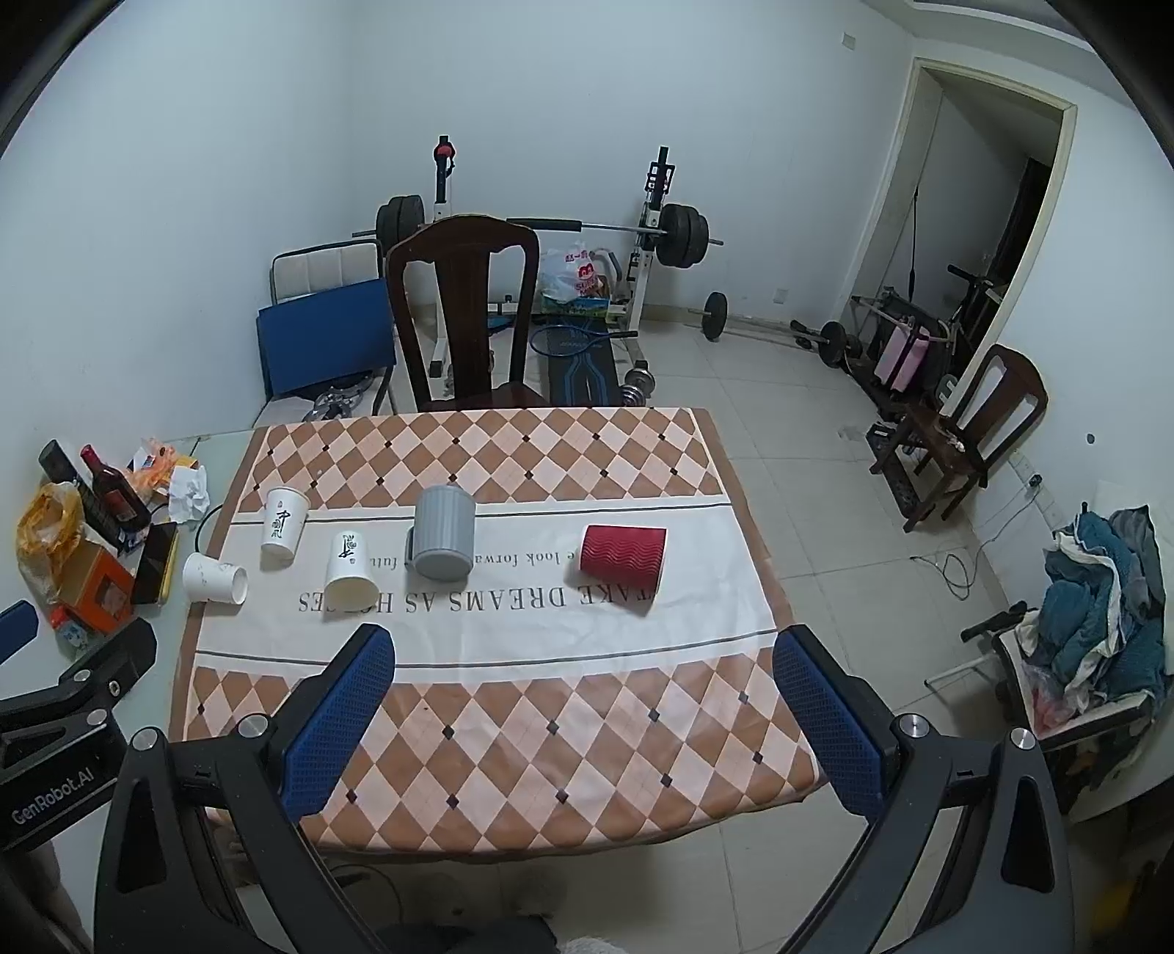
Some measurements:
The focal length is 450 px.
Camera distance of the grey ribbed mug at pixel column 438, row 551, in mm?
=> ~532mm
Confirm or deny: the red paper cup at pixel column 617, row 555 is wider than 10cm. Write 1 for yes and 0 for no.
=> 0
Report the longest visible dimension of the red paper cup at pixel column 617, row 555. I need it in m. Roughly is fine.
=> ~0.11m
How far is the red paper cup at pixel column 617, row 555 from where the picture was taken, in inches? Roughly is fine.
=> ~22in
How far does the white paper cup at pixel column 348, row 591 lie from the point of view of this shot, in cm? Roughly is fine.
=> ~51cm
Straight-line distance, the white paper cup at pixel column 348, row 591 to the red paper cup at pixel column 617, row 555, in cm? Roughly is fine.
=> ~35cm
